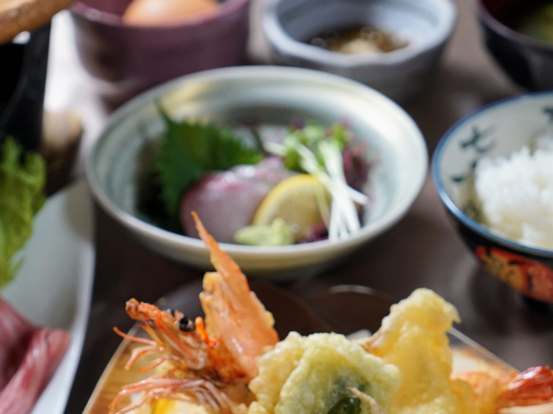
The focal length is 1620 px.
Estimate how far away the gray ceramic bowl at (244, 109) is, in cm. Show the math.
Edges: (91, 147), (418, 195)
True size ≈ 15.2 cm
Size in pixels = √((418 − 91)² + (195 − 147)²) = 331 px
Distance = focal length × true size ÷ size in pixels = 1620 × 15.2 ÷ 331 = 74.4 cm
